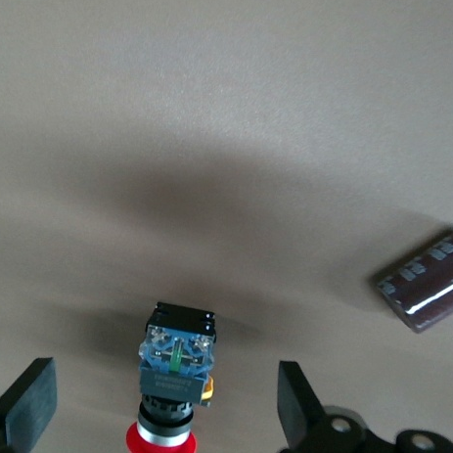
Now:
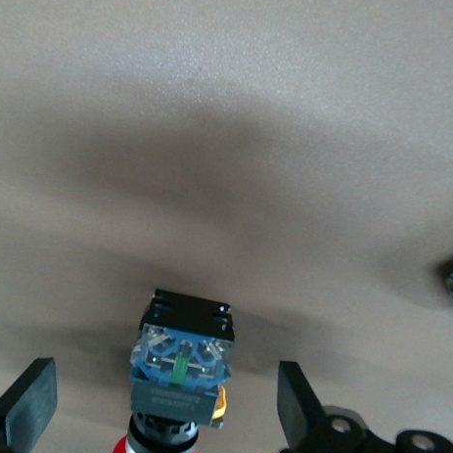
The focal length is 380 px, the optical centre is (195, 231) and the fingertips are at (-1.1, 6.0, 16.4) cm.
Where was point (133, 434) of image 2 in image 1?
[142, 413]
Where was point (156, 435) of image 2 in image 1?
[159, 413]
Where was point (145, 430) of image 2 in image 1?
[151, 410]
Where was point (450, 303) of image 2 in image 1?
[383, 306]
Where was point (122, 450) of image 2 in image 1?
[134, 428]
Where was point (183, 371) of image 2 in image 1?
[178, 361]
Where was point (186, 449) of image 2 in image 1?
[183, 424]
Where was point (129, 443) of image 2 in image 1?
[139, 421]
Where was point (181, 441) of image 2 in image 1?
[179, 418]
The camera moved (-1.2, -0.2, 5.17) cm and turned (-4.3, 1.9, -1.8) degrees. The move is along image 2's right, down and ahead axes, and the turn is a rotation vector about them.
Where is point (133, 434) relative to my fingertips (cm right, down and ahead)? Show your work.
Match in image 1: (142, 413)
Lens distortion: small
With the camera's turn undone = (142, 413) rotated by (4.3, -1.9, 1.8) degrees = (126, 378)
Parallax in y = 378 - 434 = -56 px
Pixels from centre = 378 - 231 = 147 px
Depth = (focal length * move down - pixels from centre * move ahead) / parallax = (380 * (-0.2) - 147 * 5.17) / (-56) = (-76 - 759.99) / (-56) = -835.99 / (-56) = 14.9 cm
Right of the camera = (x - centre x) * depth / focal length = (133 - 195) * 14.9 / 380 = -2.4 cm
Down from the camera = (y - centre y) * depth / focal length = (434 - 231) * 14.9 / 380 = 8.0 cm
Offset = (right, down, depth) - fingertips = (-2.4, 8.0, 14.9) - (-1.1, 6.0, 16.4) = (-1.3, 2.0, -1.5) cm
Between the fingers? no
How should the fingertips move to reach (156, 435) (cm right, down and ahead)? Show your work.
Match in image 1: (159, 413)
Lens distortion: small
With the camera's turn undone = (159, 413) rotated by (4.3, -1.9, 1.8) degrees = (142, 378)
Parallax in y = 378 - 435 = -57 px
Pixels from centre = 378 - 231 = 147 px
Depth = (focal length * move down - pixels from centre * move ahead) / parallax = (380 * (-0.2) - 147 * 5.17) / (-57) = (-76 - 759.99) / (-57) = -835.99 / (-57) = 14.7 cm
Right of the camera = (x - centre x) * depth / focal length = (156 - 195) * 14.7 / 380 = -1.5 cm
Down from the camera = (y - centre y) * depth / focal length = (435 - 231) * 14.7 / 380 = 7.9 cm
Offset = (right, down, depth) - fingertips = (-1.5, 7.9, 14.7) - (-1.1, 6.0, 16.4) = (-0.4, 1.9, -1.7) cm
Between the fingers? no
